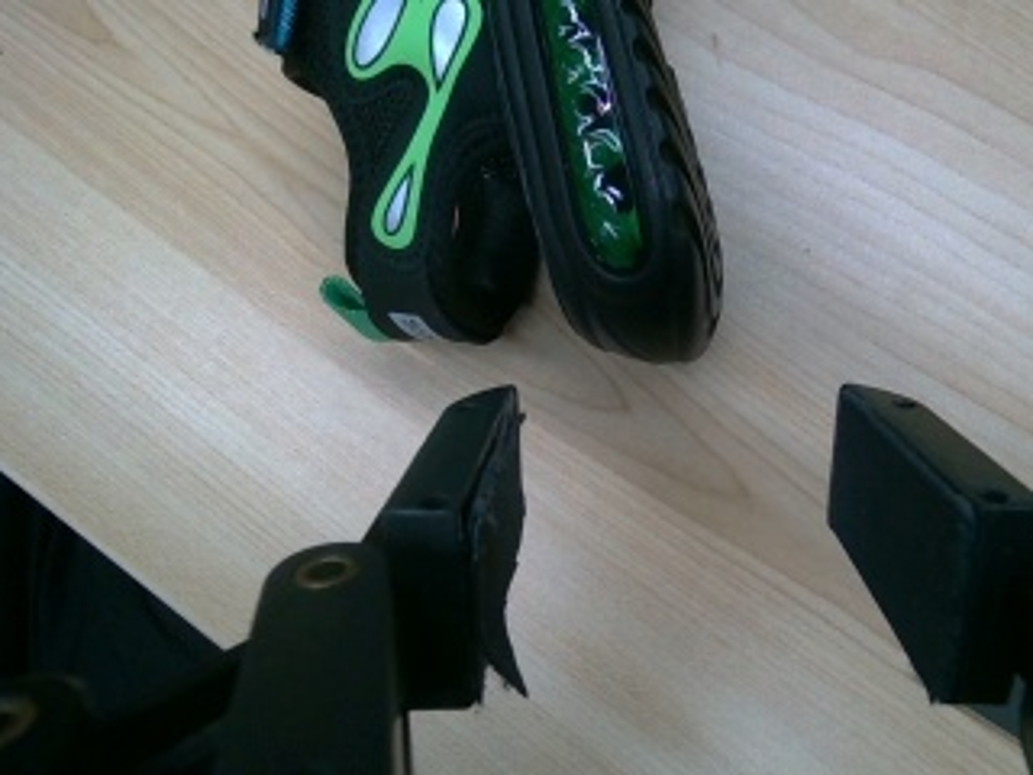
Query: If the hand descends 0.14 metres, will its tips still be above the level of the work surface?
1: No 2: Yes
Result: 1
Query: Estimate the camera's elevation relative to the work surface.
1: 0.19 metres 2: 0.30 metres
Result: 1
